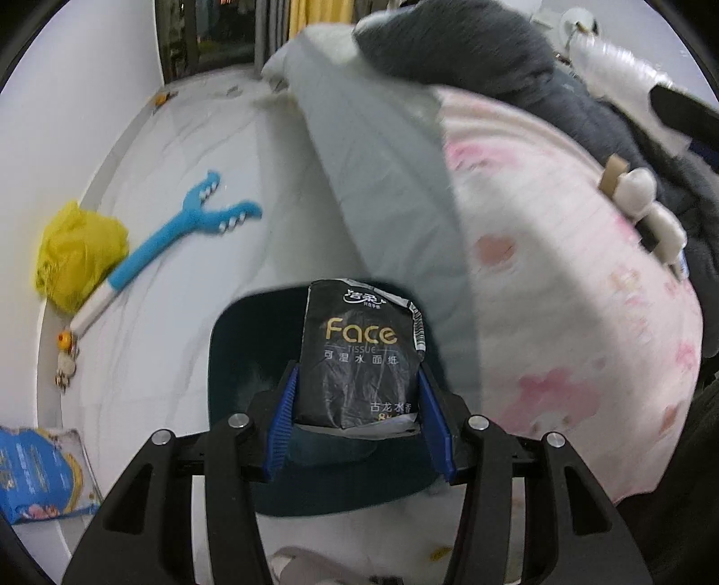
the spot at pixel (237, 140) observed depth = 88.0 cm
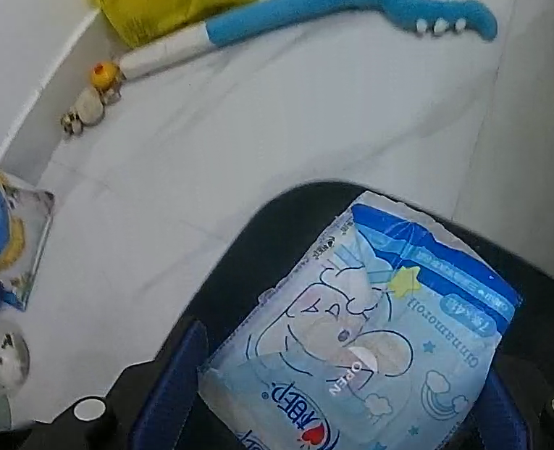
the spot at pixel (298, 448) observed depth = 9.2 cm
